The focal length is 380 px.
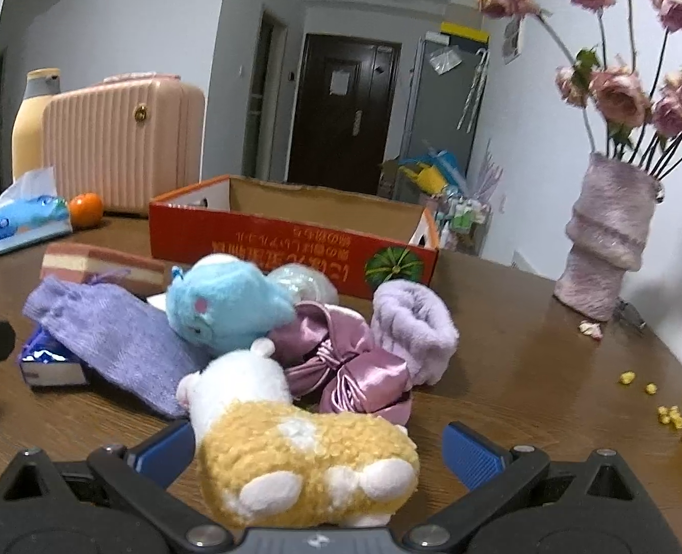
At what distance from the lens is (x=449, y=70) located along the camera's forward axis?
104.45 inches

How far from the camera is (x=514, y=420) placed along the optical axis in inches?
10.22

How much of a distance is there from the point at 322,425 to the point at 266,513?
47 millimetres

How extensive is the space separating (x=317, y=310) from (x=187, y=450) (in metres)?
0.146

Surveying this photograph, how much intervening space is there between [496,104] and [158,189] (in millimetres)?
2344

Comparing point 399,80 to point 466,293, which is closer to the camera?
point 466,293

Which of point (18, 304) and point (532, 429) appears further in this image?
point (18, 304)

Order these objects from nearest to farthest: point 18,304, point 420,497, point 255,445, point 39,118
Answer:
point 255,445, point 420,497, point 18,304, point 39,118

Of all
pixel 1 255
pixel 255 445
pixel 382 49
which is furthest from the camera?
pixel 382 49

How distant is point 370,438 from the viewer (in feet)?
0.506

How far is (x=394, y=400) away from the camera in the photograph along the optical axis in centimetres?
19.8

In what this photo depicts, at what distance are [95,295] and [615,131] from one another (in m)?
0.618

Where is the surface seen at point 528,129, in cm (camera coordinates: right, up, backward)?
(87.1, 71.8, -153.0)

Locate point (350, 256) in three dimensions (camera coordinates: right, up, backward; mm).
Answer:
(10, 21, -391)

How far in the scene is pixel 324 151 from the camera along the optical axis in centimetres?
481.4

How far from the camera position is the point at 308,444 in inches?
5.61

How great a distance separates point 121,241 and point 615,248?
2.312 feet

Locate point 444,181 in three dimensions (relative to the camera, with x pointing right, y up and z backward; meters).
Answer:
(0.719, 0.680, -2.550)

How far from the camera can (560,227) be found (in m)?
1.109

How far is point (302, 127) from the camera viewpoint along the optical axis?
15.504 feet

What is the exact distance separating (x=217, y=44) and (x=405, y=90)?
2.647m

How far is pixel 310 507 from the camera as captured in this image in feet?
0.430

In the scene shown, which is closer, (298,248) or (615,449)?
(615,449)
